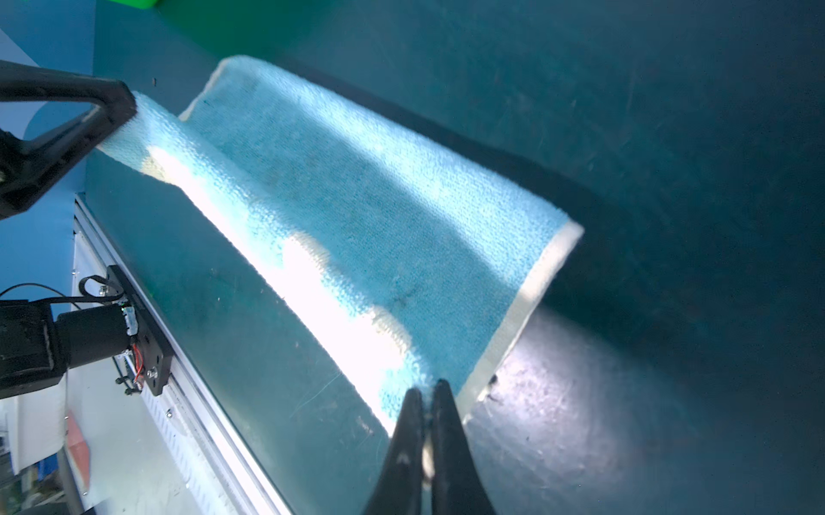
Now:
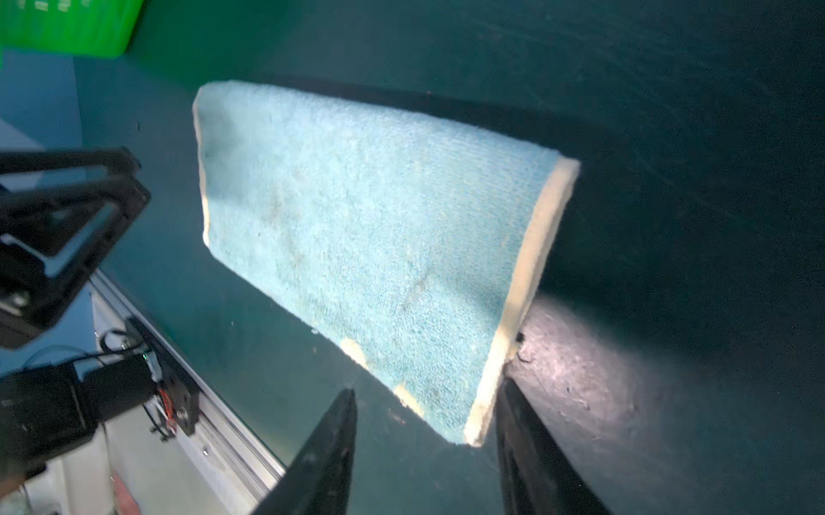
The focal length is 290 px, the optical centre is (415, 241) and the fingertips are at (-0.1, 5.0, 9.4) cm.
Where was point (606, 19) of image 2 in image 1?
[623, 121]
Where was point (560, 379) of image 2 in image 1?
[522, 427]
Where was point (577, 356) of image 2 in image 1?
[541, 411]
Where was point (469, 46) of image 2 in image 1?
[497, 107]
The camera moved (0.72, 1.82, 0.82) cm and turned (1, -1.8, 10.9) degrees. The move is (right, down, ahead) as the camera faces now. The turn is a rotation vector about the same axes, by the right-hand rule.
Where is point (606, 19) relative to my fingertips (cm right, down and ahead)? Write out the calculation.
Same point in image 1: (623, 121)
Lens distortion: small, but non-square pixels can throw off triangulation
Estimated depth: about 10.7 cm
Right of the camera: about 7.1 cm
Down from the camera: about -7.7 cm
From the fingertips = (right, down, depth) - fingertips = (7.1, -7.7, 10.7) - (-0.1, 5.0, 9.4) = (7.2, -12.7, 1.3) cm
If I closed now, would that point be between the fingertips? no
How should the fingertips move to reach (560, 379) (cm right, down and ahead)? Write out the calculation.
Same point in image 1: (522, 427)
Lens distortion: small, but non-square pixels can throw off triangulation
Estimated depth: about 13.2 cm
Right of the camera: about 6.6 cm
Down from the camera: about 5.9 cm
From the fingertips = (right, down, depth) - fingertips = (6.6, 5.9, 13.2) - (-0.1, 5.0, 9.4) = (6.7, 0.9, 3.8) cm
If I closed now, would that point be between the fingertips? no
